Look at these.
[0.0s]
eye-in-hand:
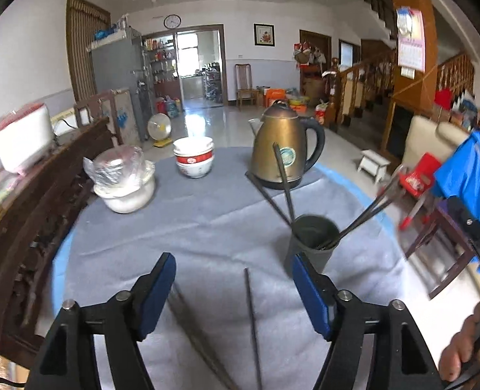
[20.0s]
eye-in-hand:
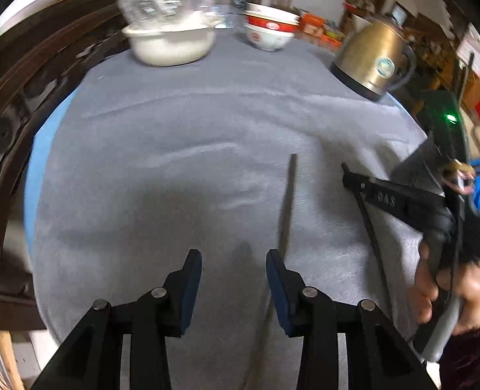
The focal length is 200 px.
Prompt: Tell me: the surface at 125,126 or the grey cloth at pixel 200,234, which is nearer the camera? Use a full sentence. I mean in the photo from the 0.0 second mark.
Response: Between the grey cloth at pixel 200,234 and the surface at 125,126, the nearer to the camera turns out to be the grey cloth at pixel 200,234.

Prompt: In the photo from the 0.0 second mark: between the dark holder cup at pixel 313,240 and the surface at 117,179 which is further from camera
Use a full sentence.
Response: Of the dark holder cup at pixel 313,240 and the surface at 117,179, the one sitting further away is the surface at 117,179.

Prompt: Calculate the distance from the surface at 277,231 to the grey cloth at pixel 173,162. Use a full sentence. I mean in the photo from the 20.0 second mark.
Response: The real-world distance between the surface at 277,231 and the grey cloth at pixel 173,162 is approximately 12.6 centimeters.

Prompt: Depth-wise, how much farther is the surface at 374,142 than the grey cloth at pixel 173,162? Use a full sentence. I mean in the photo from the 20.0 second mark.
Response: The surface at 374,142 is farther from the camera than the grey cloth at pixel 173,162 by 8.7 centimeters.

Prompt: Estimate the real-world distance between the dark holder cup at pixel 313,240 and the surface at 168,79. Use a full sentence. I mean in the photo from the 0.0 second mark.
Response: The straight-line distance between the dark holder cup at pixel 313,240 and the surface at 168,79 is 448.5 centimeters.

